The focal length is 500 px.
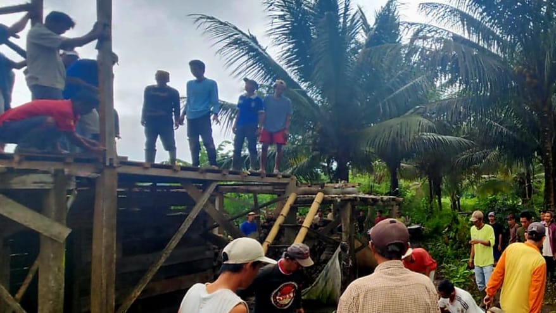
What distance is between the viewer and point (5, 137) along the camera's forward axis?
4.20 m

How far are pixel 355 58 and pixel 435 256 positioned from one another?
5844 millimetres

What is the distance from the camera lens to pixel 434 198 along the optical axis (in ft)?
66.5

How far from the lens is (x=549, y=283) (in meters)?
9.22

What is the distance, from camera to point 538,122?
11.8 metres

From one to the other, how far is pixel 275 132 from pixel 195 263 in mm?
2698

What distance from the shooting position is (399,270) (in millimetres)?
2260

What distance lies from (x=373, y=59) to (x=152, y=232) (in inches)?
267

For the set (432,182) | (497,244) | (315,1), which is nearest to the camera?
(497,244)

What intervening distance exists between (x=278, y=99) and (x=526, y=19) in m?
6.59

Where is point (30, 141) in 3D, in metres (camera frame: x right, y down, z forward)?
(-2.13, -0.13, 4.29)

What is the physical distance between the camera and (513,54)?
11.4 metres

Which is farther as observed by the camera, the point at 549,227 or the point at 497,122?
the point at 497,122

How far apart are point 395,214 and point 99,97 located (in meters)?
8.07

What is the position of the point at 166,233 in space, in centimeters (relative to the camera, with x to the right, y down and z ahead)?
(-178, 123, 798)

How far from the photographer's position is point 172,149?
661 centimetres

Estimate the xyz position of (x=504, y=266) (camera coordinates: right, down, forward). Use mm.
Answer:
(1977, 960, 4348)

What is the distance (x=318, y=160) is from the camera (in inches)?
588

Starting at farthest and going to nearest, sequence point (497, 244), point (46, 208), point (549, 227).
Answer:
point (497, 244)
point (549, 227)
point (46, 208)

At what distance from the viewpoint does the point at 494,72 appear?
35.5 ft

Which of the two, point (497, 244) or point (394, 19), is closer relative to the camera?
point (497, 244)

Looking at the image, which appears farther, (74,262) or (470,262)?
(470,262)

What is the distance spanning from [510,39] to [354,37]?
3913 mm
